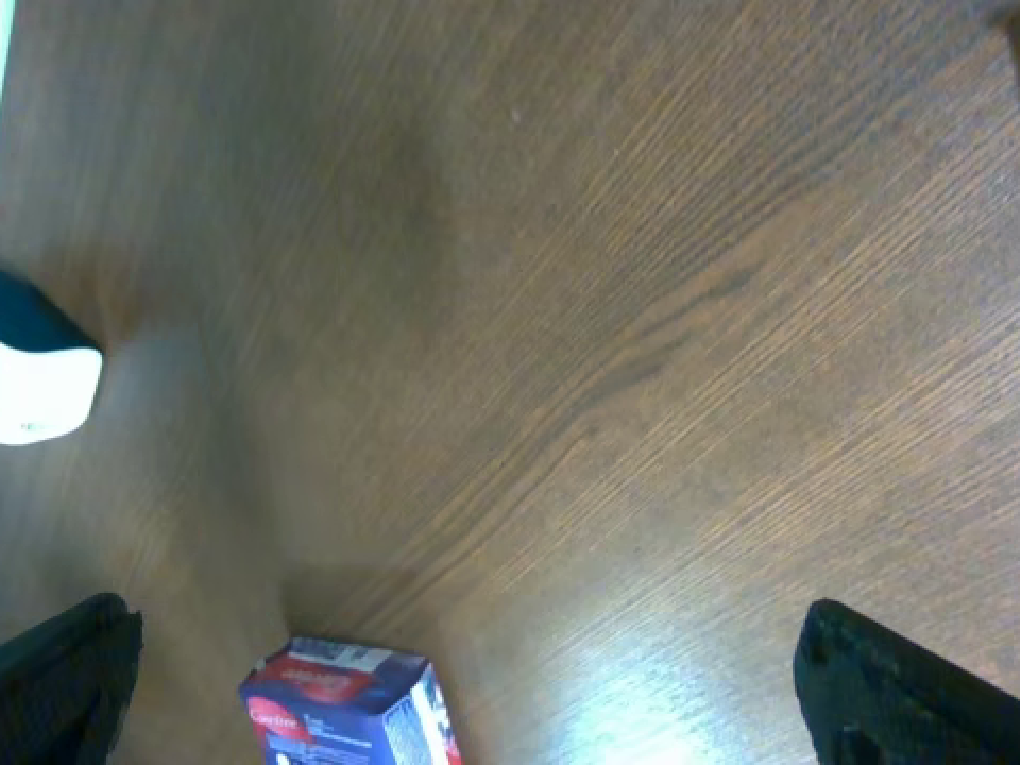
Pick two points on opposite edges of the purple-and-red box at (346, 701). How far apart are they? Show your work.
Physical span ≈ 12.7 cm
Opposite edges: (243, 701), (443, 701)
Apparent span = 443 - 243 = 200 px
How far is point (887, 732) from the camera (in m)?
0.08
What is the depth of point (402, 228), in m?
0.33
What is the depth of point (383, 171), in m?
0.33
